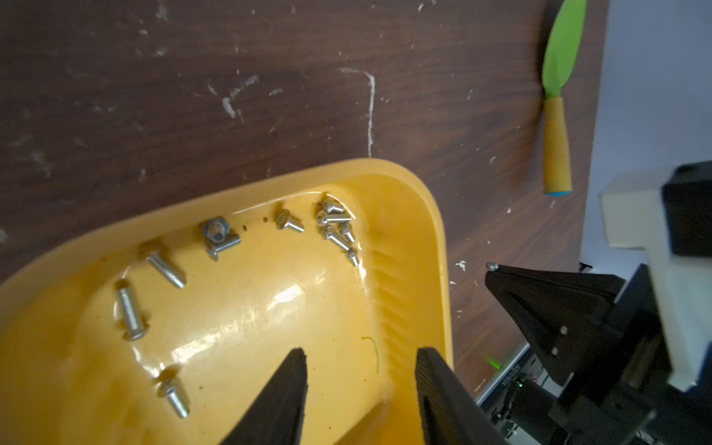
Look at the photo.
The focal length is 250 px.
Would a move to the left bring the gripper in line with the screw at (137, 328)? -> yep
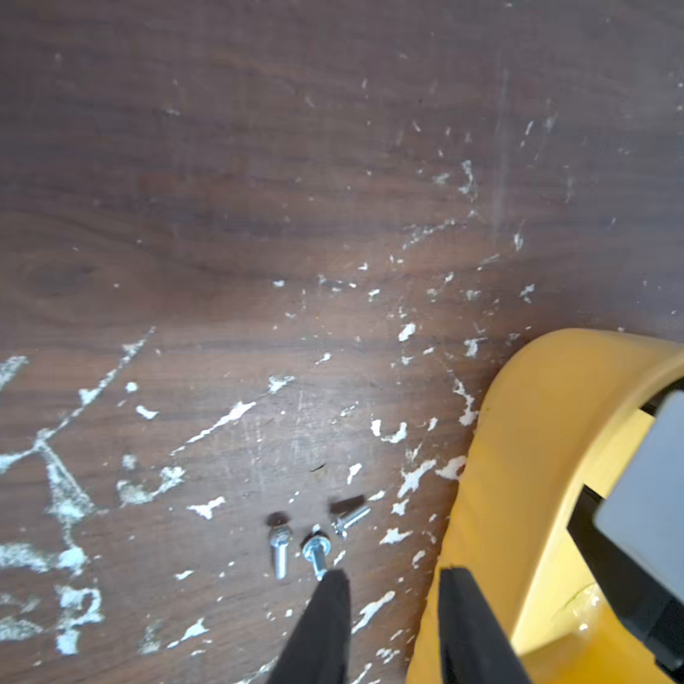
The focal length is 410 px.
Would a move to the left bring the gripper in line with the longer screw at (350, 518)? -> yep
